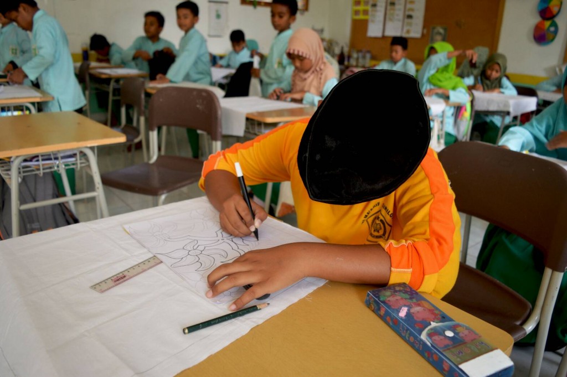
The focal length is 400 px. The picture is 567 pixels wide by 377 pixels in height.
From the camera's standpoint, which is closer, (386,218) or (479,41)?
(386,218)

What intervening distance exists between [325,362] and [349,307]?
0.13m

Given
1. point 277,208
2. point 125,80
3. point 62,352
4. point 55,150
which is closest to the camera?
point 62,352

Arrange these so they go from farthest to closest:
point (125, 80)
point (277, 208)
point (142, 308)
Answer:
point (125, 80)
point (277, 208)
point (142, 308)

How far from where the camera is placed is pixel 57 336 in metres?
0.53

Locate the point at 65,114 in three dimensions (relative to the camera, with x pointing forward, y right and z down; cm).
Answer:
(205, -112, -38)

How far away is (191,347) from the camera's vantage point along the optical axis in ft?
1.70

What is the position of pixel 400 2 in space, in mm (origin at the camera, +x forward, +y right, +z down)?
(6578, 1910, -3049)

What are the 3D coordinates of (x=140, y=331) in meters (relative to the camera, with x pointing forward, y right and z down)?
(0.55, -0.20, 0.19)

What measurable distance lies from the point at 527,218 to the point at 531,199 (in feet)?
0.17

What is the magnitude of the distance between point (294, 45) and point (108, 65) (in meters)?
3.48

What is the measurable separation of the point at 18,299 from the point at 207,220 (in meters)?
0.40

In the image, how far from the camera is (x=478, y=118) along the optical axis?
4.65 metres

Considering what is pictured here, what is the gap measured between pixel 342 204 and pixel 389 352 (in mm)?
231

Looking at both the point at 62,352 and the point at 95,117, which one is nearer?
the point at 62,352

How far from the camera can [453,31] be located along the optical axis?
5895 millimetres

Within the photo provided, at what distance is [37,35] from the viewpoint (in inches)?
112

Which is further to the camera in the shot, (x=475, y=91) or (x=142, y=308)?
(x=475, y=91)

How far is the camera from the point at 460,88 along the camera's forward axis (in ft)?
13.8

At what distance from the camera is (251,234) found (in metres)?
0.85

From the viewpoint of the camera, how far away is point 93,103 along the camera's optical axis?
5.57 metres

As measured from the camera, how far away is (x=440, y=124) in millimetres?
3703

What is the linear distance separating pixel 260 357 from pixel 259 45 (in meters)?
7.03
